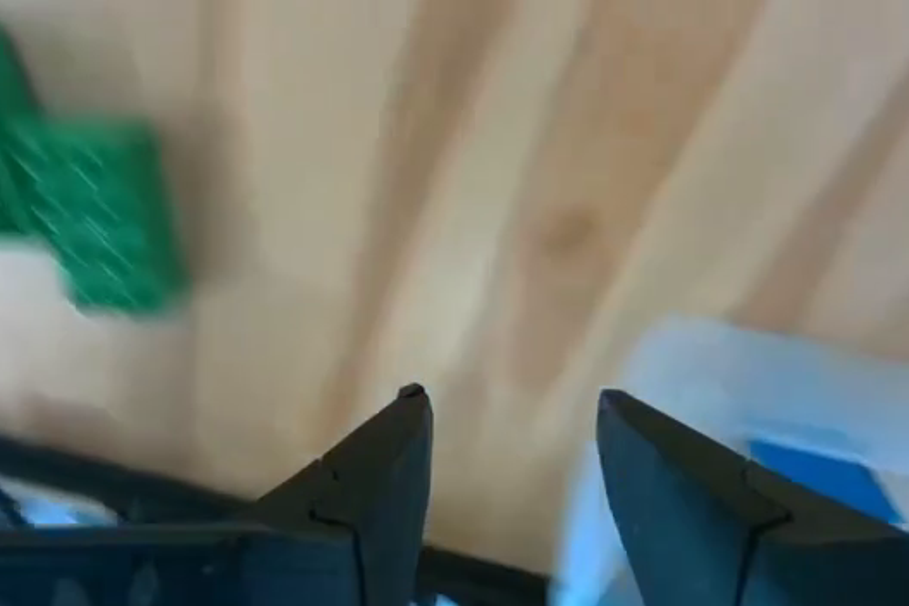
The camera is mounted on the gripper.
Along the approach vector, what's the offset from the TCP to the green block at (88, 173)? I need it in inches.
2.6 inches.
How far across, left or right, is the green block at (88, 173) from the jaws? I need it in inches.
Left by 4.7 inches.
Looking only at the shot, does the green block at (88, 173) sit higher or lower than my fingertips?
Higher.
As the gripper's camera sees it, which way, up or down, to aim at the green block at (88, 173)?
Up.
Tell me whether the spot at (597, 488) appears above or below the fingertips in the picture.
Below.
